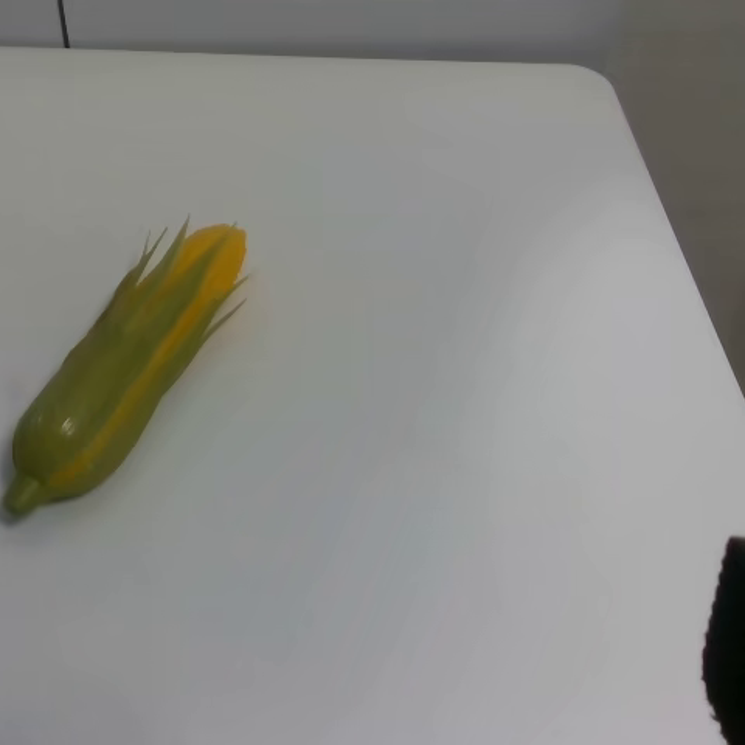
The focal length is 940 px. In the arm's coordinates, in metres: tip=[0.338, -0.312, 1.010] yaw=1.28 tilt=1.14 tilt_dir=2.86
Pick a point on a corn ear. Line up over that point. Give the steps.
Corn ear: at (129, 370)
Going straight down, the gripper lands: below the picture
Error right in the picture ≈ -0.088 m
Error up in the picture ≈ 0.248 m
Picture right, in the arm's axes = (cos(yaw), sin(yaw)) = (cos(1.28), sin(1.28)) = (0.287, 0.958)
Picture up, in the arm's axes = (-sin(yaw), cos(yaw)) = (-0.958, 0.287)
Move = error right × picture right + error up × picture up = -0.088 × (0.287, 0.958) + 0.248 × (-0.958, 0.287) = (-0.263, -0.013) m
Goal = tip + move = (0.338, -0.312) + (-0.263, -0.013) = (0.075, -0.325) m
Length of the move = √((-0.263)² + (-0.013)²) = 0.263 m
Lined up already (within 0.02 m)? 0.263 ≥ 0.02, so no
